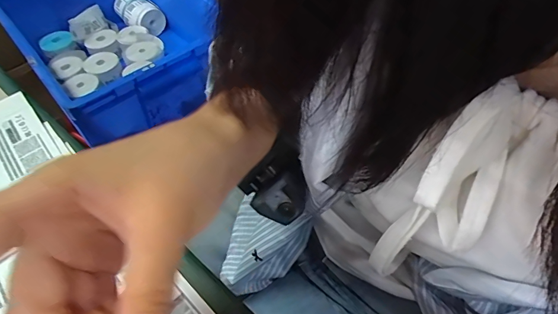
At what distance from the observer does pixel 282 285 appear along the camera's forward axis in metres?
0.416

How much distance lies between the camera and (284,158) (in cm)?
25.2

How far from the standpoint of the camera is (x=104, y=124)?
22.62 inches

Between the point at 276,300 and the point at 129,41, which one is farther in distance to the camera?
the point at 129,41

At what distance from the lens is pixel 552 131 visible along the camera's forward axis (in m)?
0.138

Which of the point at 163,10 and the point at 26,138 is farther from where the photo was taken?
the point at 163,10

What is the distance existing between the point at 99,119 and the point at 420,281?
0.483 metres

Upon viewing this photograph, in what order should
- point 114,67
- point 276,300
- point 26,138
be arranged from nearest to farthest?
point 26,138, point 276,300, point 114,67

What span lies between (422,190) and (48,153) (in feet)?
0.854

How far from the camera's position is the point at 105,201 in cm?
12.9

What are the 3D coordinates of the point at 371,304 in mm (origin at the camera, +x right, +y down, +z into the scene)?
(81, 129, 336)

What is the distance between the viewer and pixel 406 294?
29.5 cm

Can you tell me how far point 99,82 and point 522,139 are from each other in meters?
0.724

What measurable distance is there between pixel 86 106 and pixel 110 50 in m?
0.311

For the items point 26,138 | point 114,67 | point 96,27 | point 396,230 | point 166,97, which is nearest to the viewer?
point 396,230

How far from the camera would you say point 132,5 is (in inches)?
33.06

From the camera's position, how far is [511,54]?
125 mm

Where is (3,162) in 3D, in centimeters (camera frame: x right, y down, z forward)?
(-20.2, 0.4, 28.1)

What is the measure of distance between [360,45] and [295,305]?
0.302m

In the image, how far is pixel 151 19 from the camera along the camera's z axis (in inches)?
32.59

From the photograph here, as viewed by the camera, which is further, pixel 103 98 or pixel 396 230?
pixel 103 98

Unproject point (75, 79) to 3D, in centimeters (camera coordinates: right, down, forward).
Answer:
(-38.2, -14.5, 71.9)

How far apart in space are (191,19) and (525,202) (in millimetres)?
900
